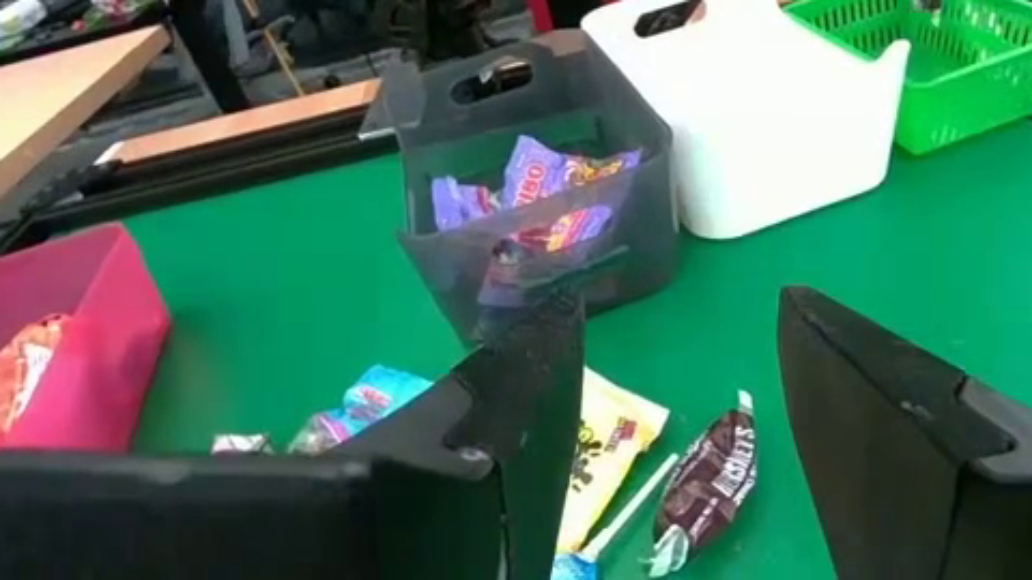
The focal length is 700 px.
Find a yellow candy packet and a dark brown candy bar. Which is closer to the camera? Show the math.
Yellow candy packet: pixel (622, 419), depth ~ 28.8 cm
Dark brown candy bar: pixel (712, 480), depth ~ 24.9 cm
Compare the depths: 24.9 < 28.8
Closer: dark brown candy bar
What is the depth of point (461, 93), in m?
0.503
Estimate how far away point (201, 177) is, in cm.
56.7
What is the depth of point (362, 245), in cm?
45.4
